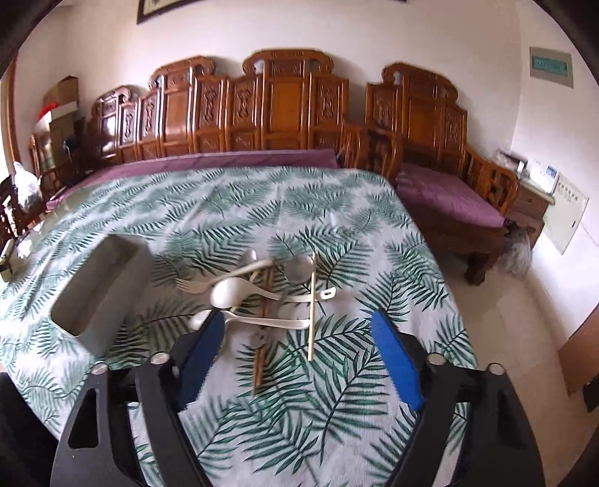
The 3D distance between pixel (303, 227) and pixel (191, 126) comes to 123.2 centimetres.
Seen from the camera, pixel (243, 144) lies at a depth of 122.4 centimetres.
Checking pixel (309, 256) against pixel (211, 87), the farther from the camera turns out to be pixel (211, 87).
Between pixel (303, 227) and pixel (314, 328), the one closer to the camera is pixel (314, 328).
